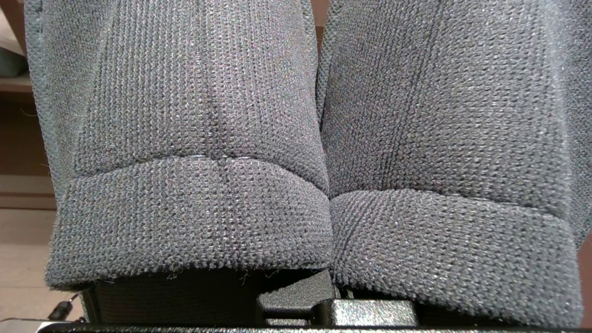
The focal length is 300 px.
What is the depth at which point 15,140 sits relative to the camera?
1041 mm

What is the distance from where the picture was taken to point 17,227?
0.873m

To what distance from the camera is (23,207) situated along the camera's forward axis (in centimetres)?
90.9

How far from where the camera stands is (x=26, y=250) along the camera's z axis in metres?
0.823
